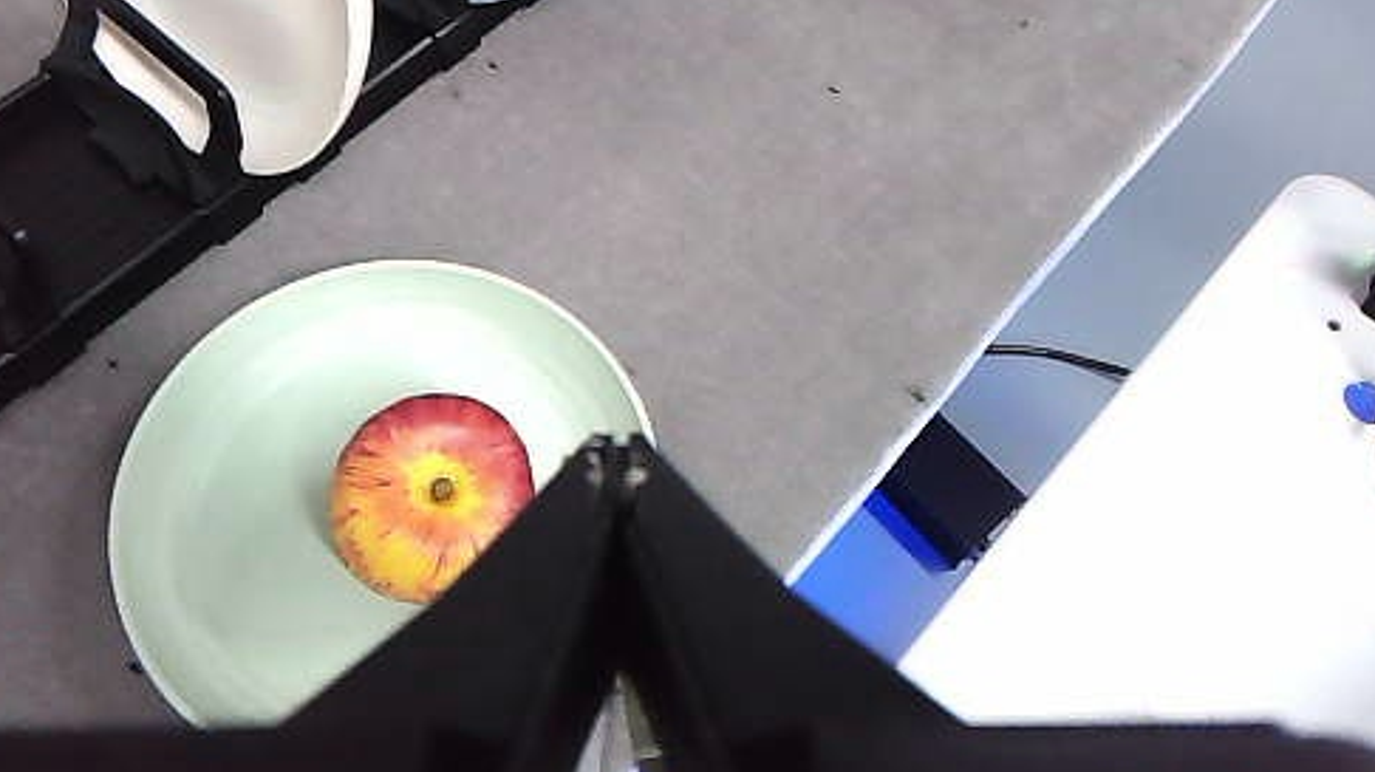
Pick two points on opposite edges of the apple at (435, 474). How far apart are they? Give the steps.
Physical span ~ 7.2 cm
Edges: (346, 564), (496, 414)
Span in pixels = sqrt((496 - 346)**2 + (564 - 414)**2) = 212 px
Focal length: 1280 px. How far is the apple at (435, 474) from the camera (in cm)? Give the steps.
Distance = focal length * physical span / span in pixels = 1280 * 7.2 / 212 = 43.5 cm
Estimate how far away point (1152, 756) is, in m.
0.055
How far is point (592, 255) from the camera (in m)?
0.565
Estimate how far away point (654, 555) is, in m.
0.102
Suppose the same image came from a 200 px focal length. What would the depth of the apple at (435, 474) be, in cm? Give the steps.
Distance = focal length * physical span / span in pixels = 200 * 7.2 / 212 = 6.8 cm
